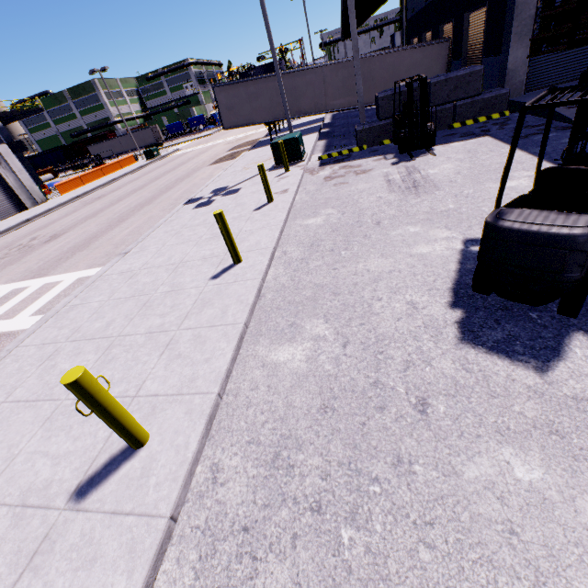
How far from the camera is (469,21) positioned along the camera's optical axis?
15.3 meters

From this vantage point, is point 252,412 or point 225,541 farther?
point 252,412

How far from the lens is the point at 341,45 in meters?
66.2

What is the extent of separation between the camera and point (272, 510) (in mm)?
2631

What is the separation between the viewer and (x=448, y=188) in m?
7.36

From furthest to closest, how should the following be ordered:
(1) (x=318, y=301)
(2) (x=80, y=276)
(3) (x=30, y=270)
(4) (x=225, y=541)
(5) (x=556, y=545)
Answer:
(3) (x=30, y=270) → (2) (x=80, y=276) → (1) (x=318, y=301) → (4) (x=225, y=541) → (5) (x=556, y=545)

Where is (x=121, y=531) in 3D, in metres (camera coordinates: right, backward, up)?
(-1.56, -2.66, -2.15)

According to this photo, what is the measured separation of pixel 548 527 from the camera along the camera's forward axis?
211 cm

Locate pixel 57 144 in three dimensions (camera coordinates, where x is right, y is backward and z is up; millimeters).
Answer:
(-59597, -74062, 37610)

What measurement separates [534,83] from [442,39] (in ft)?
27.9

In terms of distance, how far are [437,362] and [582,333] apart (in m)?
1.58

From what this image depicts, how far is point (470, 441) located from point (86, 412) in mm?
4620

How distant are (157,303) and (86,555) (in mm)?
4100

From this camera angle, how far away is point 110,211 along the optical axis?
54.7 feet

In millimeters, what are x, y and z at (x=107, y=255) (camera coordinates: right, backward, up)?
(-6467, -10219, 1325)

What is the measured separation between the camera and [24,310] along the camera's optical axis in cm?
808

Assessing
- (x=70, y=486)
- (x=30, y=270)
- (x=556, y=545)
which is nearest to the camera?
(x=556, y=545)

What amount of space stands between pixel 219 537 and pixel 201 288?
4.32 metres

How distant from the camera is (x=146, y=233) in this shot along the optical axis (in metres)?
10.2

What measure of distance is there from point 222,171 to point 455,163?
480 inches

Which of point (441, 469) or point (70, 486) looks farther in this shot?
point (70, 486)

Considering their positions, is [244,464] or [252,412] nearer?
[244,464]

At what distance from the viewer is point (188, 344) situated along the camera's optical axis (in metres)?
4.62
